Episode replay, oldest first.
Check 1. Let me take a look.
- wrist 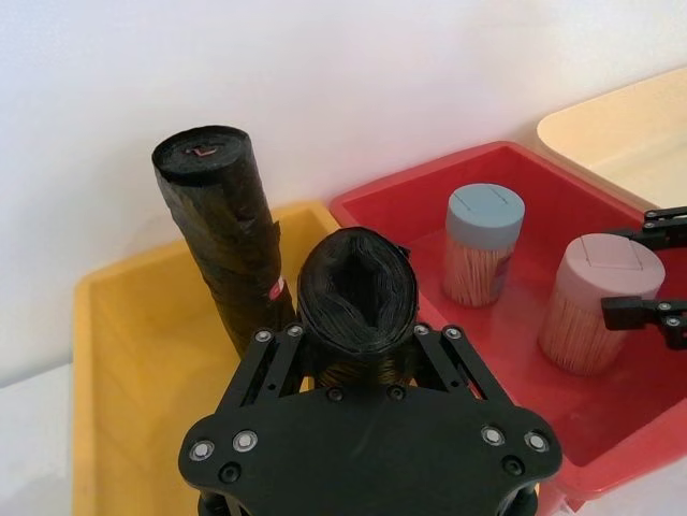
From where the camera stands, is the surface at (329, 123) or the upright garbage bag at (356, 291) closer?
The upright garbage bag at (356, 291).
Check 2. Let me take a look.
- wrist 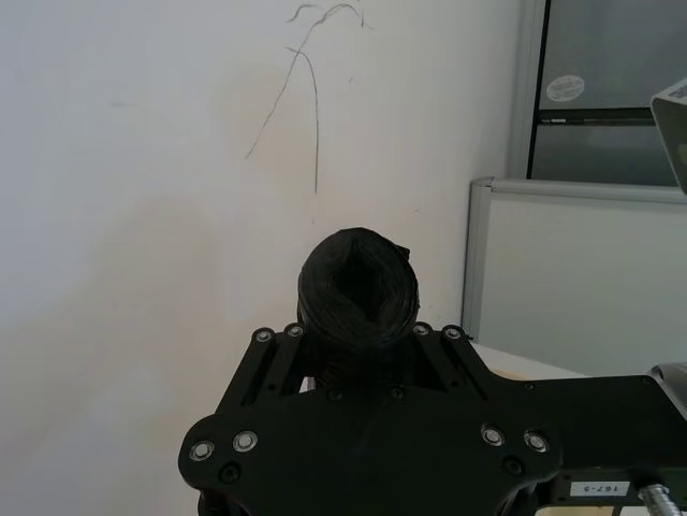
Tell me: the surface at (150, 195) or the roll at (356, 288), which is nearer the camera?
The roll at (356, 288).
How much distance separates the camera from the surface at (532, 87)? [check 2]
38.5 inches.
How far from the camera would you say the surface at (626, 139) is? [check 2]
40.0 inches.
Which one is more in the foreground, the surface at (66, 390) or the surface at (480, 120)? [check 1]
The surface at (66, 390).
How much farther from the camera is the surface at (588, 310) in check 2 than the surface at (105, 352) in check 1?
18.6 inches.
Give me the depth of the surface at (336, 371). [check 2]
5.7 inches.
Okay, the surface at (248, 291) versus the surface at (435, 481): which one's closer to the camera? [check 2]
The surface at (435, 481).
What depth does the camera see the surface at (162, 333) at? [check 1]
12.8 inches.
